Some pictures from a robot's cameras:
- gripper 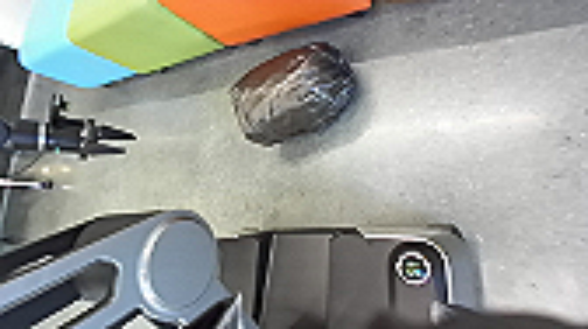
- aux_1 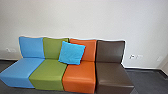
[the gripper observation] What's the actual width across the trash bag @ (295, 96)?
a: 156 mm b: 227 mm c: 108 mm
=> b
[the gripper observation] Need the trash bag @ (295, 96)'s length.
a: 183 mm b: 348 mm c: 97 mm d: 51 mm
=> b
